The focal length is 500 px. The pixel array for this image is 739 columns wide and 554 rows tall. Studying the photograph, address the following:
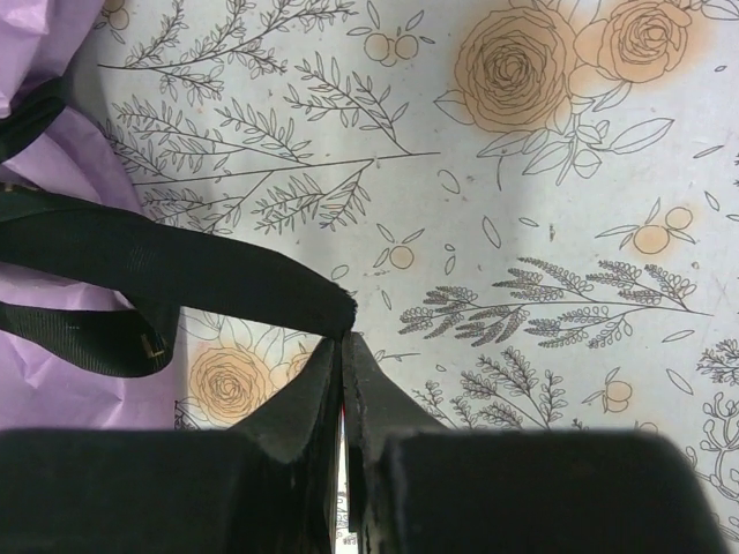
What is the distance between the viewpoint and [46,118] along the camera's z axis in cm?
16.0

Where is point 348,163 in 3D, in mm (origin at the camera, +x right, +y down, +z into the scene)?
(-8, -43, 190)

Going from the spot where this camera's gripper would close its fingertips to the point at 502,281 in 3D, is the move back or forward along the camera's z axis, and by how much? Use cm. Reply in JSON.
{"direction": "forward", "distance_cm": 4.4}

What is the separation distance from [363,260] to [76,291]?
0.342 feet

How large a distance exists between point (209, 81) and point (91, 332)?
0.103 metres

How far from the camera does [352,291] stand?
20.2cm

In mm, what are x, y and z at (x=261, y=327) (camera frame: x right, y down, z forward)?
(-46, 22, 212)

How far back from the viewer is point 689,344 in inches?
7.45

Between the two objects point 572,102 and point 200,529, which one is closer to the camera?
point 200,529

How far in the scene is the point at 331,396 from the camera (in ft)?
0.323

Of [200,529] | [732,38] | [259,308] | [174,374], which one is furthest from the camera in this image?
[174,374]

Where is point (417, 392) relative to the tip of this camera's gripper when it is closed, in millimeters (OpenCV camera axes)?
(28, 28, 60)

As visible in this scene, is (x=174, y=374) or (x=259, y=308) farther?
(x=174, y=374)

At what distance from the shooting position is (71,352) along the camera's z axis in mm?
160

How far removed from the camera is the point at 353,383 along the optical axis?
102mm

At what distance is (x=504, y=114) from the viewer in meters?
0.179

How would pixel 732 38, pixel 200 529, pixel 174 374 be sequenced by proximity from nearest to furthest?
pixel 200 529
pixel 732 38
pixel 174 374

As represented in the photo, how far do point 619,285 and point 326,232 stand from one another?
4.39 inches

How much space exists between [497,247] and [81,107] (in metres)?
0.176

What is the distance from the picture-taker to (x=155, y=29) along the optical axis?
0.615 ft

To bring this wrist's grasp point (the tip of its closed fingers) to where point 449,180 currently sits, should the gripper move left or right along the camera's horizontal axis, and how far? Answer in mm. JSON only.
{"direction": "right", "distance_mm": 38}

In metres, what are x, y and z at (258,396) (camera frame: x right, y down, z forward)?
(-0.050, 0.054, 0.221)

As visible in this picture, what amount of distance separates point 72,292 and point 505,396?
0.168m

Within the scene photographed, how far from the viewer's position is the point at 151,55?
7.48 inches

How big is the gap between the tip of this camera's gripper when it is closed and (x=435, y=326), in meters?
0.063

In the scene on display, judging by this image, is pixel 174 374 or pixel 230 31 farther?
pixel 174 374

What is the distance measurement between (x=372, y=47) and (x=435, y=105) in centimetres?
3.1
